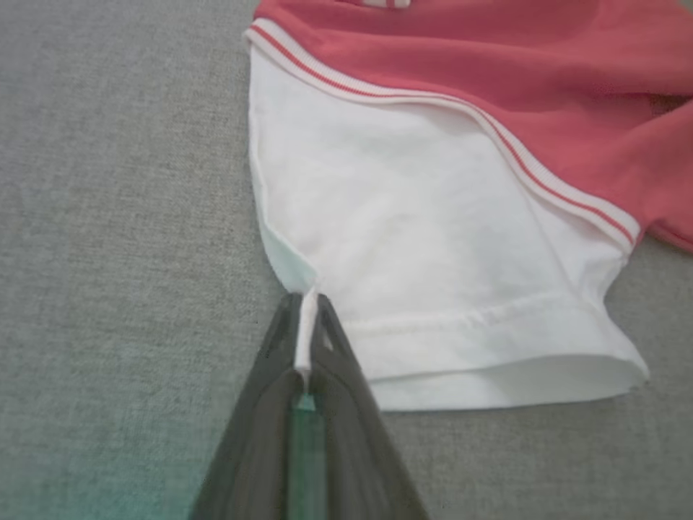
Input: The white sleeve located at (420, 217) from pixel (413, 46), distance? (Unit: centimeters)
Output: Around 7.4 centimeters.
Input: Estimate how far from the lens the white sleeve located at (420, 217) is. (Unit: centimeters)
Output: Around 12.0 centimeters.
Input: Distance of pixel (346, 69) from the lens? (Unit: centimeters)
Output: Around 13.8 centimeters.
Input: 5.2 centimeters: is pixel (587, 260) farther than that from the camera?
Output: Yes.
Input: what depth is pixel (413, 46) at
(Unit: centimeters)
Output: Around 14.4 centimeters.
Input: How much distance separates the camera from pixel (304, 141)? (Unit: centimeters)
Output: Around 12.3 centimeters.
Input: Distance from pixel (23, 40) to pixel (304, 141)? (Unit: centimeters)
Output: Around 11.9 centimeters.
Input: Need depth of pixel (623, 435) from the camera. (Unit: centimeters)
Output: Around 11.3 centimeters.
